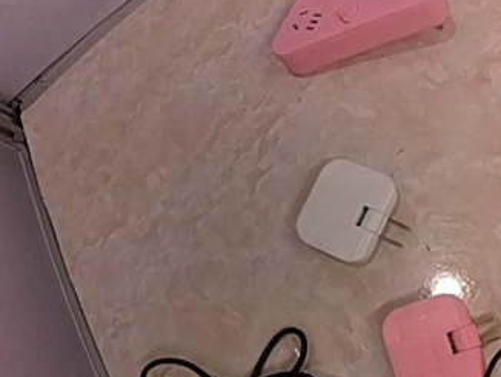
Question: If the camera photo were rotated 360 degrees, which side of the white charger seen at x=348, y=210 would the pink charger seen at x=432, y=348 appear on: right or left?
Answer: right

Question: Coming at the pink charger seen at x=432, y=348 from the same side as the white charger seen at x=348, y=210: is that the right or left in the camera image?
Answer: left

